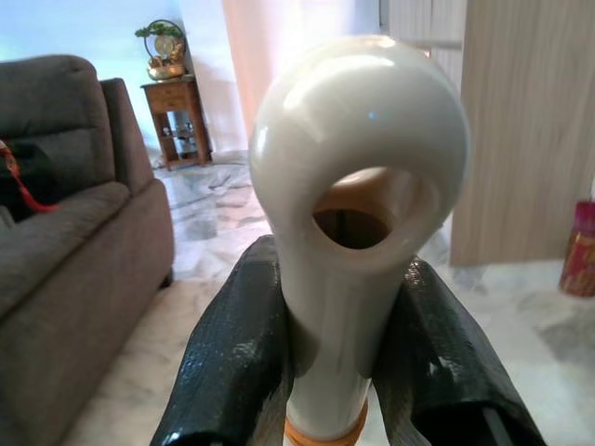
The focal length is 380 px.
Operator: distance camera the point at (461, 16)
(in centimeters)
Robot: 110.6
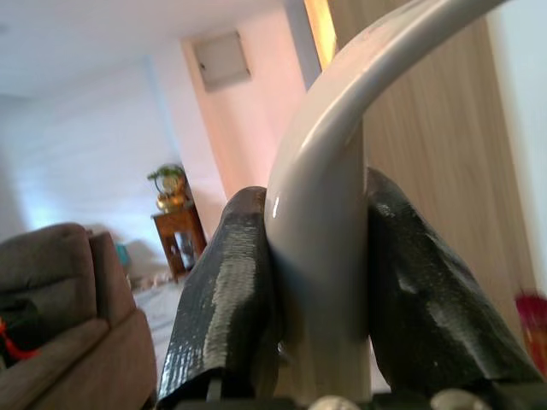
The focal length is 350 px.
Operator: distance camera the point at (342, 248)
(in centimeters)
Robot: 6.6
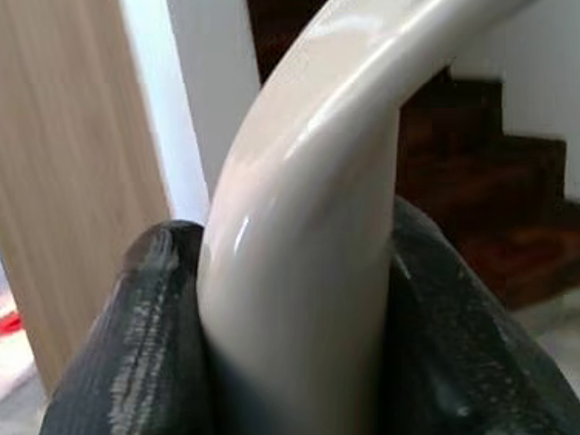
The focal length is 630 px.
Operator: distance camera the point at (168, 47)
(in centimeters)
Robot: 107.3
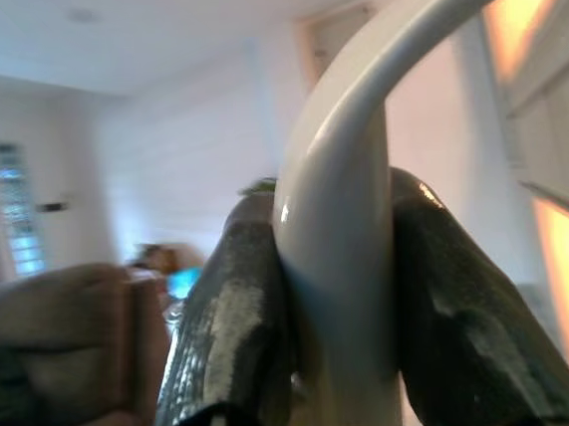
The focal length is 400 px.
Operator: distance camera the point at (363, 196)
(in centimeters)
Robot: 6.2
